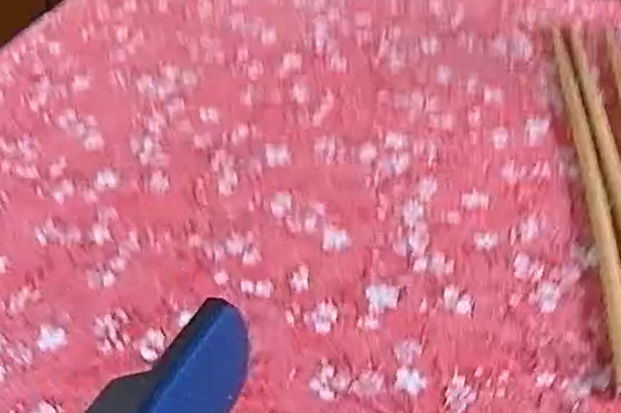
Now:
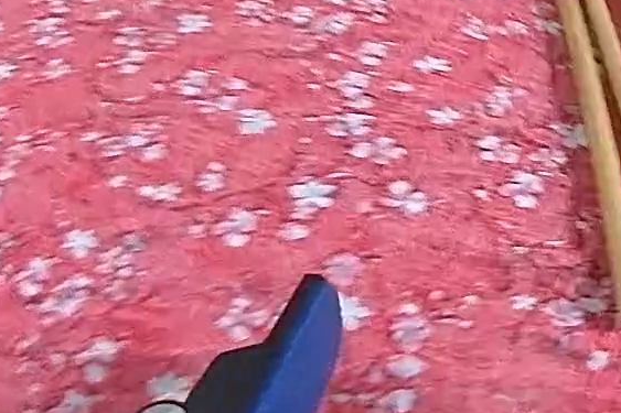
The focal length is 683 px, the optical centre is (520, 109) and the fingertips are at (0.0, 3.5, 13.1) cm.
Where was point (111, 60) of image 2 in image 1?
[208, 179]
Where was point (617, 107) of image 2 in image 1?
out of view
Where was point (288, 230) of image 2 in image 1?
[364, 321]
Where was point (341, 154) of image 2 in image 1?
[404, 266]
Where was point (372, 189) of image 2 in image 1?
[429, 294]
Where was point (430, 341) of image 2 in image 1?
[474, 404]
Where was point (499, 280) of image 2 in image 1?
[526, 362]
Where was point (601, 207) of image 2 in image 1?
[607, 309]
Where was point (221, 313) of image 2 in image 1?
[310, 379]
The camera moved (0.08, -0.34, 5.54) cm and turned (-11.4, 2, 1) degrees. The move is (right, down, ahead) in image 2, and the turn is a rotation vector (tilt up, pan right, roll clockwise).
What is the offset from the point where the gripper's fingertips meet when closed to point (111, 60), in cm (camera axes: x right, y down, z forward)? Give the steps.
In image 1: (208, 179)
Lens distortion: too large to triangulate
Depth by eye ≈ 20.4 cm
Right of the camera ≈ -14.1 cm
Down from the camera ≈ -1.7 cm
From the fingertips = (right, down, depth) - fingertips = (-14.1, -1.7, 20.4) - (0.0, 3.5, 13.1) = (-14.1, -5.2, 7.3) cm
Between the fingers? no
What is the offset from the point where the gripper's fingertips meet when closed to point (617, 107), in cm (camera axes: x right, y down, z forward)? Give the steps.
In image 1: out of view, so can't triangulate
Depth by eye ≈ 21.1 cm
Right of the camera = (x - centre x) · depth / focal length = (617 - 520) · 21.1 / 683 = 3.0 cm
Down from the camera = (y - centre y) · depth / focal length = (107 - 109) · 21.1 / 683 = -0.1 cm
From the fingertips = (right, down, depth) - fingertips = (3.0, -0.1, 21.1) - (0.0, 3.5, 13.1) = (3.0, -3.6, 8.0) cm
Between the fingers? no
